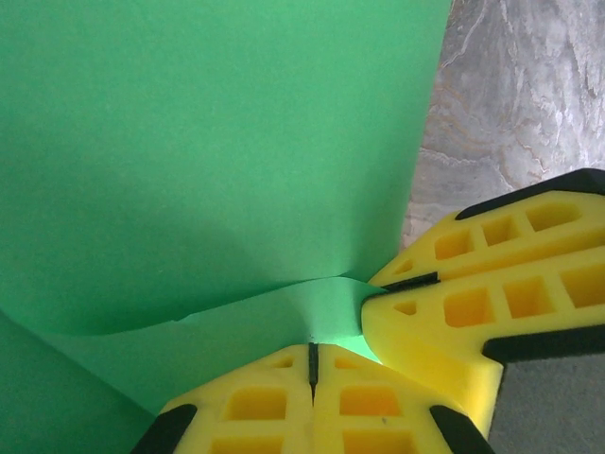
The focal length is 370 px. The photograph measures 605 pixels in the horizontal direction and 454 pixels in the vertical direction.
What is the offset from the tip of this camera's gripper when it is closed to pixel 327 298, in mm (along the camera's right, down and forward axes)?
(4, -18, -4)

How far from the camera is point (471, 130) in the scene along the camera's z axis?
127 mm

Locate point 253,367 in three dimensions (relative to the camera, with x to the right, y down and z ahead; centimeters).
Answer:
(-1.1, 2.9, 7.7)

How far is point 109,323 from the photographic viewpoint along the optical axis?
0.058 metres

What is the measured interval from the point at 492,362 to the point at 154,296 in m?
0.061

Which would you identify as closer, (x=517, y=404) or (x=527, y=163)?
(x=517, y=404)

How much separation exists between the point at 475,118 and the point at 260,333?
4.05 inches

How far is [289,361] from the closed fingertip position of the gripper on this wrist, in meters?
0.015

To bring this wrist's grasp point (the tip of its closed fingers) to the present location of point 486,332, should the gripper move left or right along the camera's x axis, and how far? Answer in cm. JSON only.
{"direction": "right", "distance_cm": 3.4}

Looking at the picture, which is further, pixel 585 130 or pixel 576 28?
pixel 585 130

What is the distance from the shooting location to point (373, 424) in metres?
0.058

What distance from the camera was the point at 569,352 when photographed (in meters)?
0.062

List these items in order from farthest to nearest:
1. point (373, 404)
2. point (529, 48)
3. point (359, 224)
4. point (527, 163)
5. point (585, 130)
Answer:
point (585, 130) → point (527, 163) → point (529, 48) → point (359, 224) → point (373, 404)

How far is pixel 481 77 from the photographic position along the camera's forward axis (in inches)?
4.86

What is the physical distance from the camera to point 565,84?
0.182m

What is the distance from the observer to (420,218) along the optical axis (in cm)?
11.7

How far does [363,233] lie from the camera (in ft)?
0.310

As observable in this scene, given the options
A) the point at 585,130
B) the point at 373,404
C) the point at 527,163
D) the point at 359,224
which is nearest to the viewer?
the point at 373,404

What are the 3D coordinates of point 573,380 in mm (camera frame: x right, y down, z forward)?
(46, 27, 64)

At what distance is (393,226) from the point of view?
10.5 centimetres

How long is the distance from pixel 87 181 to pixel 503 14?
13.8 centimetres

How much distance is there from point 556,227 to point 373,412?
6.0 cm

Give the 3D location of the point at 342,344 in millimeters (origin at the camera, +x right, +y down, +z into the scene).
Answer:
(9, 31, 98)

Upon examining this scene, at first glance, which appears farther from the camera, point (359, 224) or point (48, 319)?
point (359, 224)

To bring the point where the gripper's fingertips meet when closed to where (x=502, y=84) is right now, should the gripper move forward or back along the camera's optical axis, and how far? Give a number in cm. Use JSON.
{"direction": "forward", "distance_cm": 4.2}
